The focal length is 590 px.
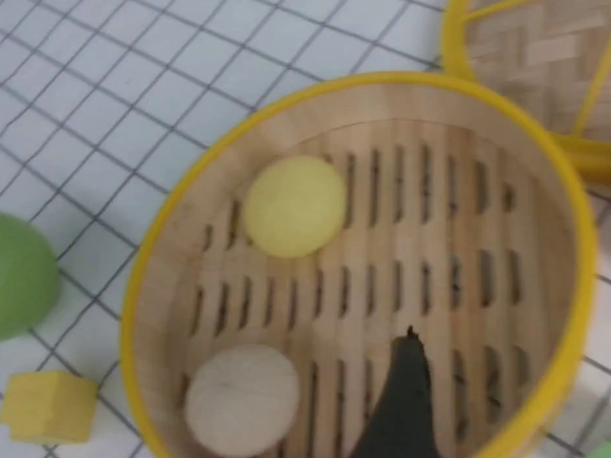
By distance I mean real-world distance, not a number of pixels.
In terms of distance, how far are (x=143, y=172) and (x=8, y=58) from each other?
24.9cm

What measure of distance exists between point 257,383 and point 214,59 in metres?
0.297

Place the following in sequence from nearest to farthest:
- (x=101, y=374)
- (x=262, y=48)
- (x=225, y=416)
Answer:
1. (x=225, y=416)
2. (x=101, y=374)
3. (x=262, y=48)

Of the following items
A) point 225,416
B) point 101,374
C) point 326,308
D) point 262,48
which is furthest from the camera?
point 262,48

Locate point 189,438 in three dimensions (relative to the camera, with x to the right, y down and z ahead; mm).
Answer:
(-56, 101, 290)

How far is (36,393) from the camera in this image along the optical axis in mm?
354

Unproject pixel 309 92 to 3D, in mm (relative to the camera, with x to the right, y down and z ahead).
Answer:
(2, -78, 339)

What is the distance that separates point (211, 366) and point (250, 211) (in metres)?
0.086

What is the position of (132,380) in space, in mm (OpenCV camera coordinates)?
(-83, 73, 290)

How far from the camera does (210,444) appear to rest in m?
0.273

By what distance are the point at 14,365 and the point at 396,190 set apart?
29.3 centimetres

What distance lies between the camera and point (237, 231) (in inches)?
13.87

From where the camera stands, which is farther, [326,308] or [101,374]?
[101,374]

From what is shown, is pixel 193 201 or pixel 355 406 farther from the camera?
pixel 193 201

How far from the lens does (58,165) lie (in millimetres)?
499

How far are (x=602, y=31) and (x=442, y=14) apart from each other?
11.7 centimetres

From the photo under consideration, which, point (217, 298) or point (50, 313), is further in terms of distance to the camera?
point (50, 313)

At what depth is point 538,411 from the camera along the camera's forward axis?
0.217 m

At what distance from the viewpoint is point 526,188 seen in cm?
29.5

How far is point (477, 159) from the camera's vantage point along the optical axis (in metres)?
0.317

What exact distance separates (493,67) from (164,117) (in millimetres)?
256

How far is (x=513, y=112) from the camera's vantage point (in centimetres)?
29.0

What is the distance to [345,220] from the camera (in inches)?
13.24
